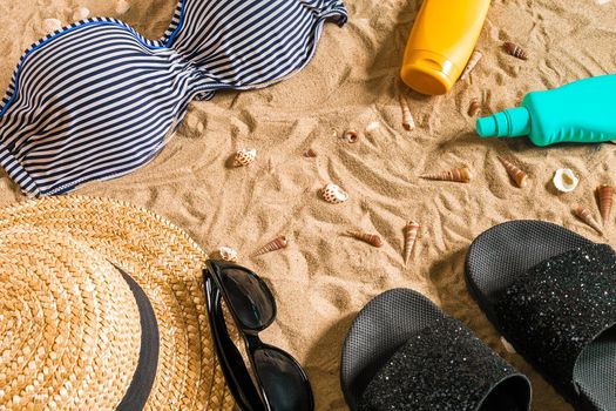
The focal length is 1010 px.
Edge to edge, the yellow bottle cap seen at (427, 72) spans 45 mm.
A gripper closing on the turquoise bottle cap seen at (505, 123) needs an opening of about 20 mm.
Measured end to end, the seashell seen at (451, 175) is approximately 42 mm.
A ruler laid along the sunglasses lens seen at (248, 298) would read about 47 mm.
